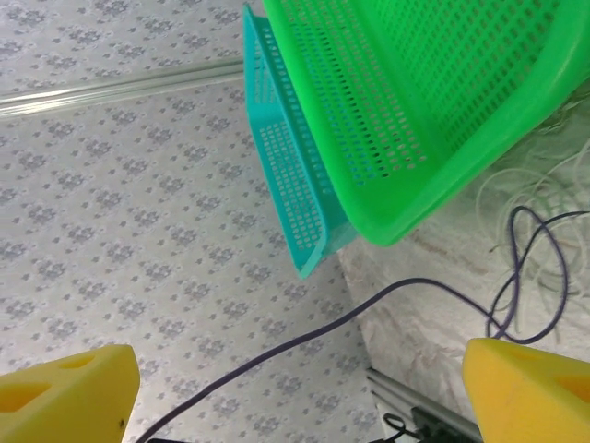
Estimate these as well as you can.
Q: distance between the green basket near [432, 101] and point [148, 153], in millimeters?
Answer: It comes to 634mm.
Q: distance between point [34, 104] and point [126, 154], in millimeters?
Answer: It comes to 209mm.
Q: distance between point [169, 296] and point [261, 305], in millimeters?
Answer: It comes to 186mm.
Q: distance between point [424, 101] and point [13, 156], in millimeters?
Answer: It comes to 805mm.
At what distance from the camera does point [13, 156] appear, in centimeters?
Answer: It's about 72.9cm away.
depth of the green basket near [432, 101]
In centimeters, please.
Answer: 31.5cm.
